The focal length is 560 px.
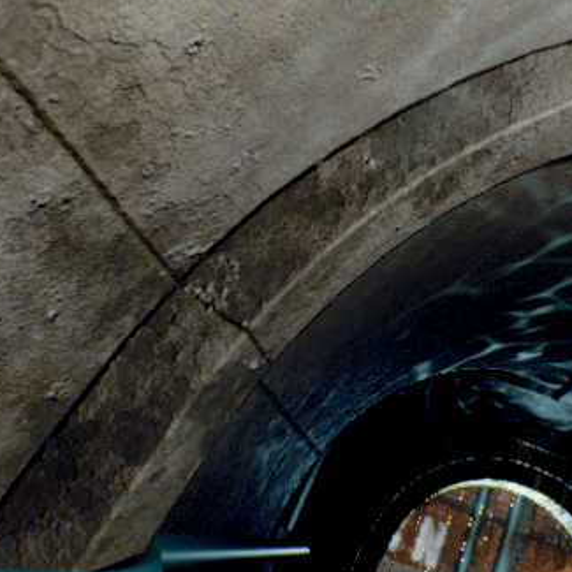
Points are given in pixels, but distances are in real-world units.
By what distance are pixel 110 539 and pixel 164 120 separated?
82 centimetres

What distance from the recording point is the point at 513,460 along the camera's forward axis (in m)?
7.44

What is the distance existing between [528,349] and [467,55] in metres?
3.55

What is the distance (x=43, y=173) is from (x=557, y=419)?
626cm

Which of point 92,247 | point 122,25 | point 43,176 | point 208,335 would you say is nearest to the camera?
point 122,25

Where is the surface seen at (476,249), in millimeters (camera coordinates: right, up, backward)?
(920, 179, -2584)

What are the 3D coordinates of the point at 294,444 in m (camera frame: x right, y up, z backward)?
(0.07, -0.87, -3.15)

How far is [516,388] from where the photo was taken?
220 inches

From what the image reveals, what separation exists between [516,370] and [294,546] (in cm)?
258

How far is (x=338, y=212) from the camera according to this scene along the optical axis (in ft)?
4.55

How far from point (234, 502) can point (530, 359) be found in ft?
10.3

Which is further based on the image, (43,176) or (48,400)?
(48,400)

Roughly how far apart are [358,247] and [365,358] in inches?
69.2

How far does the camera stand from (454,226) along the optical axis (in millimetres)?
2283

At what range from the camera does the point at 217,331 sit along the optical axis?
131 cm

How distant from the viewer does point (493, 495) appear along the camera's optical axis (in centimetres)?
2058

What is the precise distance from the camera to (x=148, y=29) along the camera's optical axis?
915 millimetres

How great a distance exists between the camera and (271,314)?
1.35 m

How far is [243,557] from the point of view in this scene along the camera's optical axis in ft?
8.37

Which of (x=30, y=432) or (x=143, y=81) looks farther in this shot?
(x=30, y=432)

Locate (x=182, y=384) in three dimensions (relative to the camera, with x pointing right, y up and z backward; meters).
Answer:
(-0.21, -0.21, -1.27)

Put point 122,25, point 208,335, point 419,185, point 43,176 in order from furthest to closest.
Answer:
1. point 419,185
2. point 208,335
3. point 43,176
4. point 122,25

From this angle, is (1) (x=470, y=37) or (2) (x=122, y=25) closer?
(2) (x=122, y=25)
